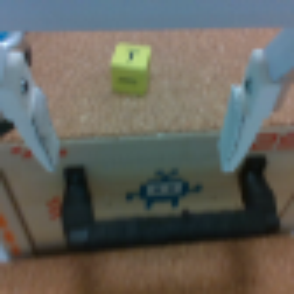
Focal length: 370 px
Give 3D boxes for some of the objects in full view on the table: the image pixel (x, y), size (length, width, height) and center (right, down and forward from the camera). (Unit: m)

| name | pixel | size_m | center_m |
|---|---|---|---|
| yellow cube | [131, 61] | [0.076, 0.035, 0.035] | [-0.012, -0.092, 0.375] |

